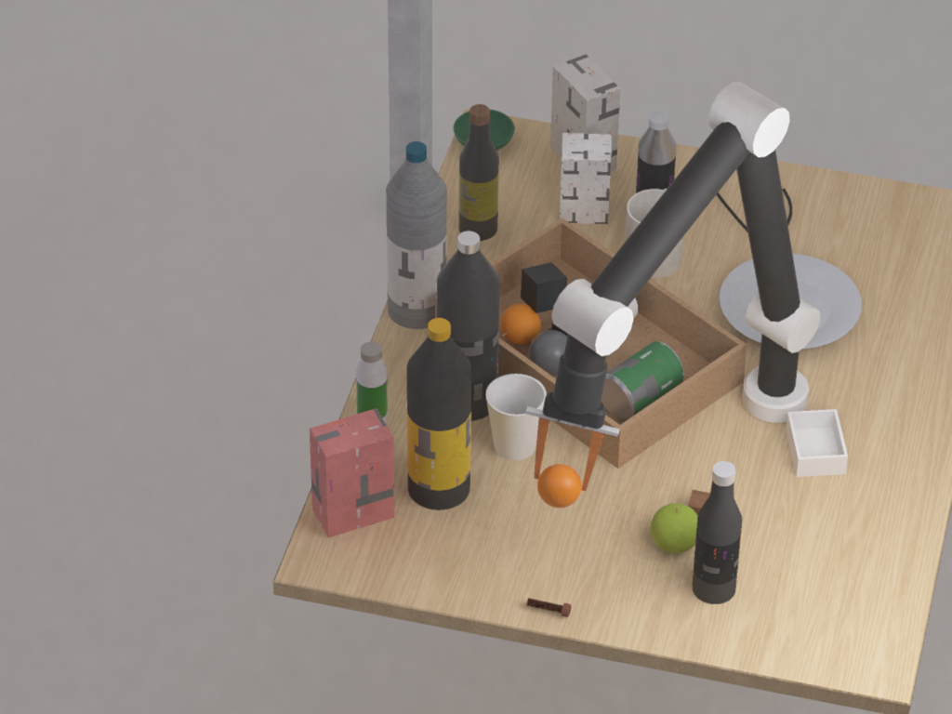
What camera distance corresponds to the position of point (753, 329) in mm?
4855

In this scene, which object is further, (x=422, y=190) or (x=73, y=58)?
(x=73, y=58)

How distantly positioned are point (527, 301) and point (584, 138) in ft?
1.033

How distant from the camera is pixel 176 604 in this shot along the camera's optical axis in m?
5.615

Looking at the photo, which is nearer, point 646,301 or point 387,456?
point 387,456

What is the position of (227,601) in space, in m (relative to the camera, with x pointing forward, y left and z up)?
(5.620, 0.425, -0.418)

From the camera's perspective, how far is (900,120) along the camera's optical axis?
259.00 inches

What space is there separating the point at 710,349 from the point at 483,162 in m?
0.447

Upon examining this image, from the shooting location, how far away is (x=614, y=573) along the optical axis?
14.808ft

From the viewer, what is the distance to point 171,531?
225.98 inches

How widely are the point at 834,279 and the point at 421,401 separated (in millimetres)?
793

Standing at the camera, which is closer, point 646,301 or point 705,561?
point 705,561

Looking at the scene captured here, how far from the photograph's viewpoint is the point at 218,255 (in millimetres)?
6267

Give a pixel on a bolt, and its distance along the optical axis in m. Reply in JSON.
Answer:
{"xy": [550, 606], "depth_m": 4.449}

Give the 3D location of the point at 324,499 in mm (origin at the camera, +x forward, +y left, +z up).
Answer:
(4515, 207, -196)

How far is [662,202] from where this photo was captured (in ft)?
13.996

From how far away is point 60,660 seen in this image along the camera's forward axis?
552.1 cm

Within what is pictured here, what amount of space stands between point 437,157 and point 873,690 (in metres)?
2.355
